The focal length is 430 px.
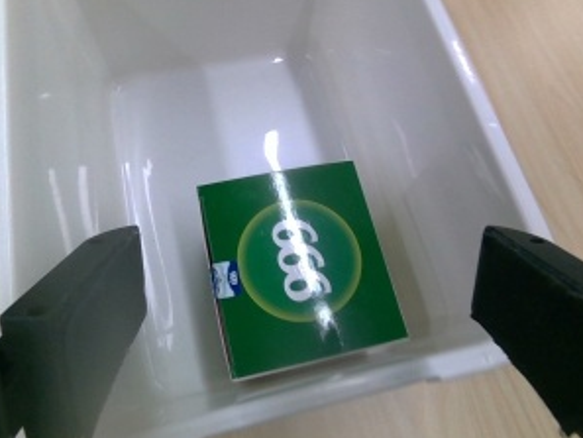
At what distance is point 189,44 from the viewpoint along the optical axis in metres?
0.282

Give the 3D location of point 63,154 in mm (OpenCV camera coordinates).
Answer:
(-102, -29, 187)

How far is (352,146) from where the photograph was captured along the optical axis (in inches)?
11.15

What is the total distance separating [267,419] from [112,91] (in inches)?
9.84

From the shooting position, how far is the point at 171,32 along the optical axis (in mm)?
269

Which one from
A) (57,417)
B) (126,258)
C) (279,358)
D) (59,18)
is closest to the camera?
(57,417)

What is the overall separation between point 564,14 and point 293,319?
343 millimetres

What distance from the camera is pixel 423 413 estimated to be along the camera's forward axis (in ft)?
0.793

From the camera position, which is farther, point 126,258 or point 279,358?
point 279,358

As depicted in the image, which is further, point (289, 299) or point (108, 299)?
point (289, 299)

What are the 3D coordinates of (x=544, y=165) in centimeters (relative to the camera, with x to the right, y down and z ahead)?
(17.4, -3.6, 30.1)

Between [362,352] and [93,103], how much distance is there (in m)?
0.203

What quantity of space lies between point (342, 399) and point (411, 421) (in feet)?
0.455

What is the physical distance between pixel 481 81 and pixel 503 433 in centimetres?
23.6

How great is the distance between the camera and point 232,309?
17.4 cm

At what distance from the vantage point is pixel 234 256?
182 millimetres

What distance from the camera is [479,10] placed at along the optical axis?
34.4 centimetres

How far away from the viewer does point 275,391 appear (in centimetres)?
12.8

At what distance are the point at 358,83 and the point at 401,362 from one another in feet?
0.584

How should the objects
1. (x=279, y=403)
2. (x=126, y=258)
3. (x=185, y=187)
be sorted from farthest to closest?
(x=185, y=187)
(x=279, y=403)
(x=126, y=258)

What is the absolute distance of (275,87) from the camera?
302mm

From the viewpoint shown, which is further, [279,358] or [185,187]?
[185,187]

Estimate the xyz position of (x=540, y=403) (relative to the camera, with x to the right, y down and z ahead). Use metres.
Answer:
(0.142, 0.106, 0.248)
